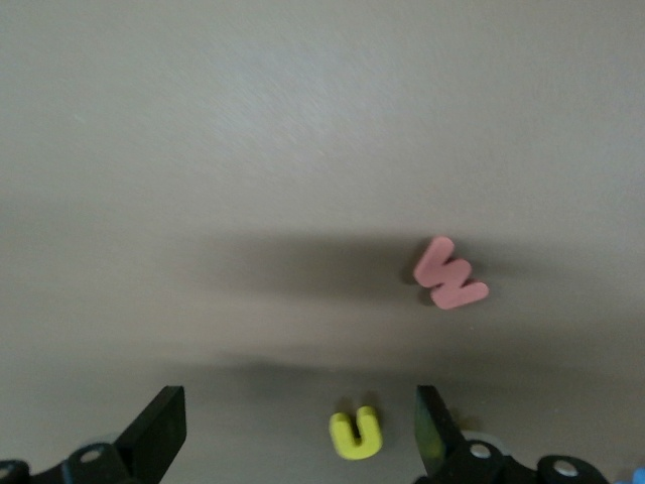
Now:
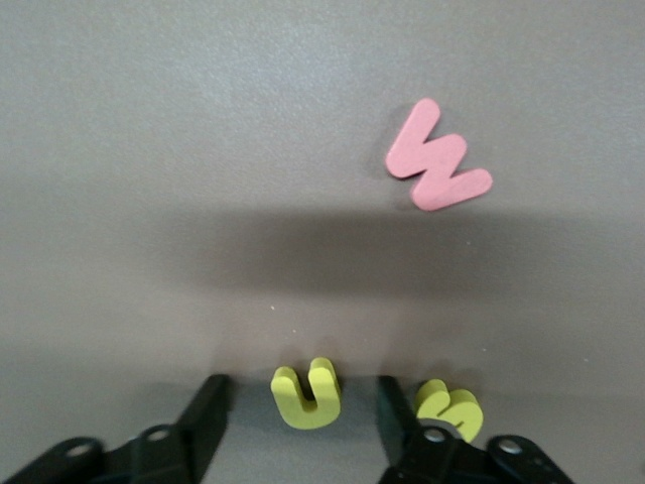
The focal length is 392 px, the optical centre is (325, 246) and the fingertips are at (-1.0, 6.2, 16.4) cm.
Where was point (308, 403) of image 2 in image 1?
[356, 439]
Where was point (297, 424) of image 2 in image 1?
[348, 455]
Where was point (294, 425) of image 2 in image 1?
[346, 456]
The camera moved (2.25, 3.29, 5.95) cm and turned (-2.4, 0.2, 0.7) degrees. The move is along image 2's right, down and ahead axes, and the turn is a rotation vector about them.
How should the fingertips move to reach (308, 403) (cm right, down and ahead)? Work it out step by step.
Match in image 1: (356, 439)
Lens distortion: small
Corrected for the turn = (356, 439) rotated by (2.4, -0.2, -0.7) degrees = (356, 419)
Disparity in x = 356 - 308 = 48 px
Pixels from centre = 356 - 325 = 31 px
Depth = (focal length * move right - pixels from centre * move ahead) / disparity = (392 * 2.25 - 31 * 5.95) / 48 = (882 - 184.45) / 48 = 697.55 / 48 = 14.5 cm
Right of the camera = (x - centre x) * depth / focal length = (308 - 325) * 14.5 / 392 = -0.6 cm
Down from the camera = (y - centre y) * depth / focal length = (403 - 246) * 14.5 / 392 = 5.8 cm
Offset = (right, down, depth) - fingertips = (-0.6, 5.8, 14.5) - (-1.0, 6.2, 16.4) = (0.4, -0.4, -1.9) cm
Between the fingers? yes
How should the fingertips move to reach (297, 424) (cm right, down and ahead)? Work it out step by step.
Match in image 1: (348, 455)
Lens distortion: small
Corrected for the turn = (348, 455) rotated by (2.4, -0.2, -0.7) degrees = (349, 434)
Disparity in x = 349 - 297 = 52 px
Pixels from centre = 349 - 325 = 24 px
Depth = (focal length * move right - pixels from centre * move ahead) / disparity = (392 * 2.25 - 24 * 5.95) / 52 = (882 - 142.8) / 52 = 739.2 / 52 = 14.2 cm
Right of the camera = (x - centre x) * depth / focal length = (297 - 325) * 14.2 / 392 = -1.0 cm
Down from the camera = (y - centre y) * depth / focal length = (424 - 246) * 14.2 / 392 = 6.4 cm
Offset = (right, down, depth) - fingertips = (-1.0, 6.4, 14.2) - (-1.0, 6.2, 16.4) = (0.0, 0.2, -2.2) cm
Between the fingers? yes
